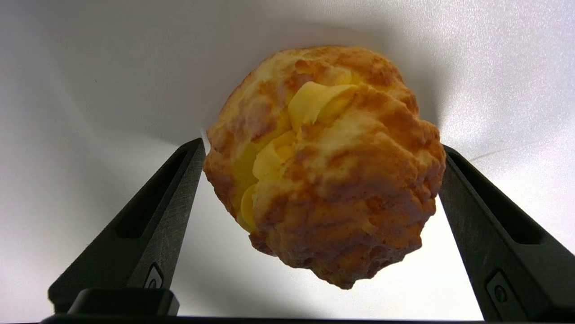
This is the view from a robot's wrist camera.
Estimate the true distance between the puff near 328,171 and point 544,174. Use a full sentence. Not visible? Then just say 'absent'. -> In the real scene, the puff near 328,171 and point 544,174 are separated by 0.142 m, point to point.
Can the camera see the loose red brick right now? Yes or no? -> No
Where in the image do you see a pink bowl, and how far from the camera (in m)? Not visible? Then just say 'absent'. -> absent
Between point 561,40 and point 82,43, how far is it? Use a full sentence. -> The actual distance between point 82,43 and point 561,40 is close to 0.170 m.
